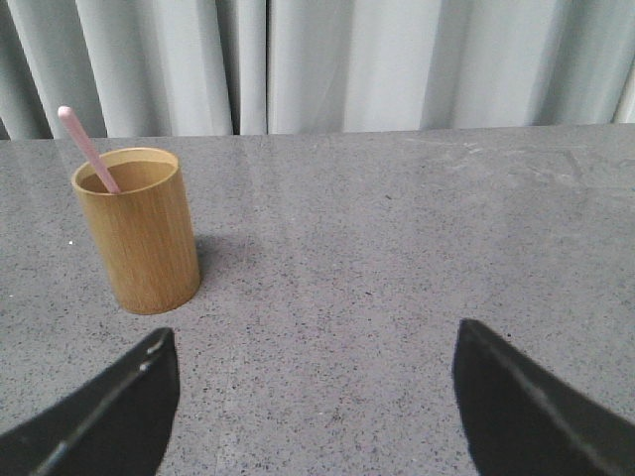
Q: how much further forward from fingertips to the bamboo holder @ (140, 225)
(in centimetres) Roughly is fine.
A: ~26 centimetres
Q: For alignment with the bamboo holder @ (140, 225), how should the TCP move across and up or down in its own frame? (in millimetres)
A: left: 142 millimetres, down: 64 millimetres
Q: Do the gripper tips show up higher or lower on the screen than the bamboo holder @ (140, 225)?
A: lower
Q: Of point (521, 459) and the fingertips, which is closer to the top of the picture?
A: the fingertips
